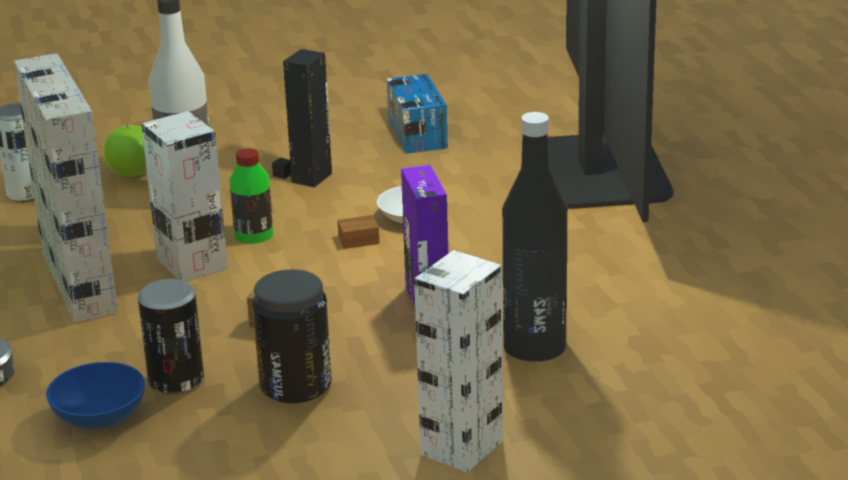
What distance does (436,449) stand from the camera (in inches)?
75.70

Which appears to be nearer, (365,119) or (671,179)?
(671,179)

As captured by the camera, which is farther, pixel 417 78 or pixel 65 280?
pixel 417 78

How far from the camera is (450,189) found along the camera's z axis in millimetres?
2509

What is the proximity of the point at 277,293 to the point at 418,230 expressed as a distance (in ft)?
0.738

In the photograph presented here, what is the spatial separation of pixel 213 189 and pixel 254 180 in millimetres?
94

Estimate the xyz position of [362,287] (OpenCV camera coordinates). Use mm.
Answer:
(-79, 61, 2271)

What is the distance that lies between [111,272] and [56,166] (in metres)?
0.164

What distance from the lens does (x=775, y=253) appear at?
2318mm

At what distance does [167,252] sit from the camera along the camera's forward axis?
2.308 m

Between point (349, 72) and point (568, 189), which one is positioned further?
point (349, 72)

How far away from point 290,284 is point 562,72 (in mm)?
993

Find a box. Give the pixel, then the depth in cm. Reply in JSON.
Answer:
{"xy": [417, 113], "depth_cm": 259.0}

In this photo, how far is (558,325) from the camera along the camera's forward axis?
2091 millimetres

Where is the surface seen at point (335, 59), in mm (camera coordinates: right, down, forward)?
(-147, -301, 2944)

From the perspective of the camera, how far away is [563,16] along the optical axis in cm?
308.6

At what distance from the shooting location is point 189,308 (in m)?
2.021

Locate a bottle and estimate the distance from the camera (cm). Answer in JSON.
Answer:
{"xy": [534, 253], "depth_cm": 203.3}

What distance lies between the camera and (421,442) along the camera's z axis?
6.340ft
